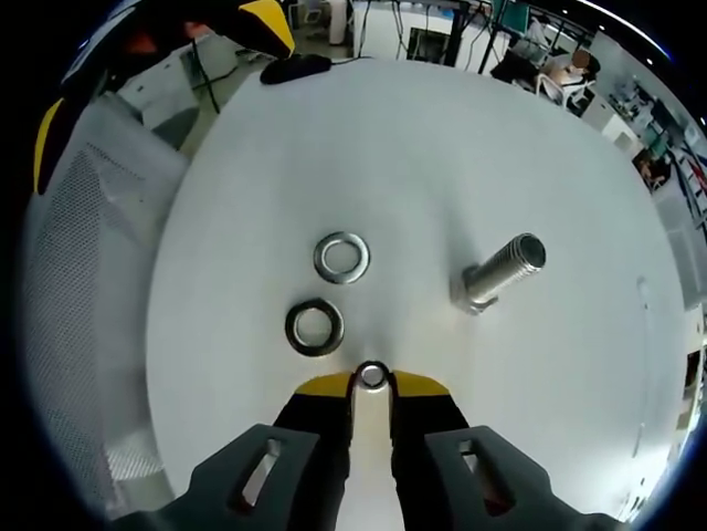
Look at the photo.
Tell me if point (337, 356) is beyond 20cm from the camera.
No
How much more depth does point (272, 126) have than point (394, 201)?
Around 3.7cm
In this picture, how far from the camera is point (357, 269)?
Around 14.6cm
